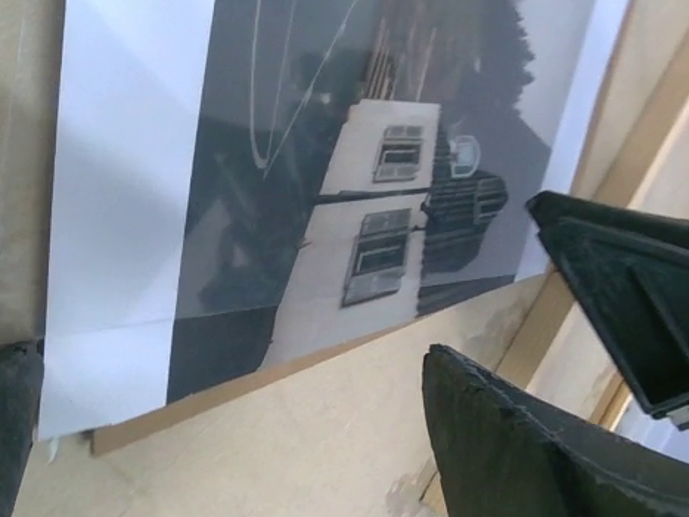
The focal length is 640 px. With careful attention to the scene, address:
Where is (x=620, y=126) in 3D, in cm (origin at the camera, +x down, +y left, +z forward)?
(-8.0, -16.5, 40.4)

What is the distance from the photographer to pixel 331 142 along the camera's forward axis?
0.634 feet

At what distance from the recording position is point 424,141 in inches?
9.18

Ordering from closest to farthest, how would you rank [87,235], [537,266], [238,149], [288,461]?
1. [87,235]
2. [238,149]
3. [288,461]
4. [537,266]

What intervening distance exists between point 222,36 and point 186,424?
11.5cm

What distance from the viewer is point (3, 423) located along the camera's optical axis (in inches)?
4.62

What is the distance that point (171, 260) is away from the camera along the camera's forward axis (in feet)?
0.53

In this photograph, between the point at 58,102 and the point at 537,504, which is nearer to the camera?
the point at 537,504

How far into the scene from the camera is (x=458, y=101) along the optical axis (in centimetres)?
24.1

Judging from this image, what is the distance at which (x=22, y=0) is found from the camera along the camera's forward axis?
113 millimetres

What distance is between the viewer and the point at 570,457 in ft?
0.29

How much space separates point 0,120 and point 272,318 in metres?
0.11

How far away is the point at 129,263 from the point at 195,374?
46 millimetres

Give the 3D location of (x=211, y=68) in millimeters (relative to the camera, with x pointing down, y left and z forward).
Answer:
(-46, 32, 149)

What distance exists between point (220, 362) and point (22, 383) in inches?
2.75

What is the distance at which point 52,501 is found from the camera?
0.529 feet

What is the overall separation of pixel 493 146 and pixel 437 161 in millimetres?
42

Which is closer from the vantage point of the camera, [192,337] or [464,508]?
[464,508]

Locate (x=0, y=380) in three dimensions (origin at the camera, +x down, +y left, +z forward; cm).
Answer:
(2.4, 6.7, 11.6)

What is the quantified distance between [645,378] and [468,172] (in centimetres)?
10.8

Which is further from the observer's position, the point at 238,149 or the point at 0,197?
the point at 238,149

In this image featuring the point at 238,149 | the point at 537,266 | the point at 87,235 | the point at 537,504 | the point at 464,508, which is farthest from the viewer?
the point at 537,266

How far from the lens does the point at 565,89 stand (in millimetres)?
314
